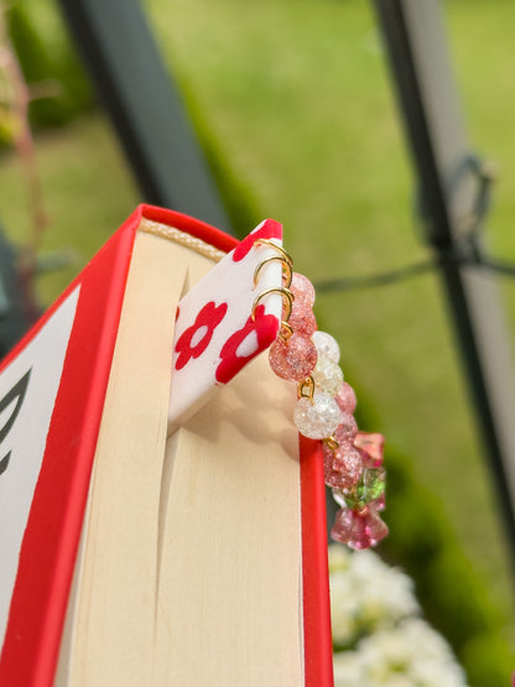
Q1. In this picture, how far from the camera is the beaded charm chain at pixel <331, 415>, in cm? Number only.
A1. 21.6

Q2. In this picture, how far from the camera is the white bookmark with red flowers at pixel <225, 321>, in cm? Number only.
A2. 20.9

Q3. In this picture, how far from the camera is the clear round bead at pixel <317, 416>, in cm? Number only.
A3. 21.5

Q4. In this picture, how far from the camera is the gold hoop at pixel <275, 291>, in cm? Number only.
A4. 20.0

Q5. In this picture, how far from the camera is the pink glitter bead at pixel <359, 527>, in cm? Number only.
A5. 24.0

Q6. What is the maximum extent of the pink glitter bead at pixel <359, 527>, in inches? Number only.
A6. 0.4

